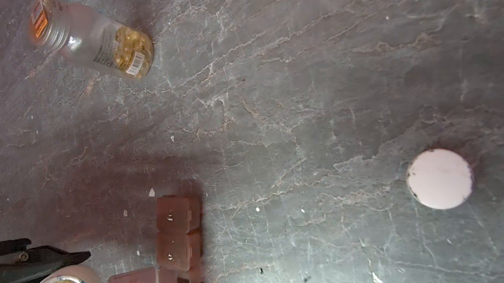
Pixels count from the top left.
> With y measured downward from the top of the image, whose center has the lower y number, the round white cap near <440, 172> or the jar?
The jar
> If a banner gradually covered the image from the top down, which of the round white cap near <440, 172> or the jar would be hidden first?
The jar
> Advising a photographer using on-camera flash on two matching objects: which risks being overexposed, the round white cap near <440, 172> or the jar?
The round white cap
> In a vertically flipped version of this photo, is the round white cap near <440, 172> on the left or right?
Right
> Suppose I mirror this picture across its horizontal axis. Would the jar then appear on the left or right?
Left
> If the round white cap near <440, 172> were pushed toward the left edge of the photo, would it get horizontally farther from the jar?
No
